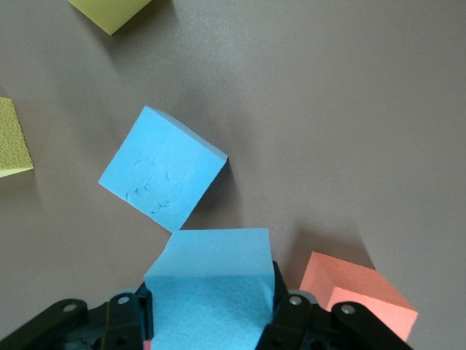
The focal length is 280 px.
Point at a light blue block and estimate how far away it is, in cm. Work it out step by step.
Pixel: (211, 288)
Edges: (148, 289), (276, 289)
Span in the image = 276 - 148 = 128 px
Real span: about 5.6 cm
Distance from the camera = focal length * real span / span in the image = 280 * 5.6 / 128 = 12.2 cm
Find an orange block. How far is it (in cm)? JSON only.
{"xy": [360, 292], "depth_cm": 19.1}
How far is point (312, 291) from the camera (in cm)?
22.3
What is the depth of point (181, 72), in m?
0.229
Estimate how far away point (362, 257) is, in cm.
24.7
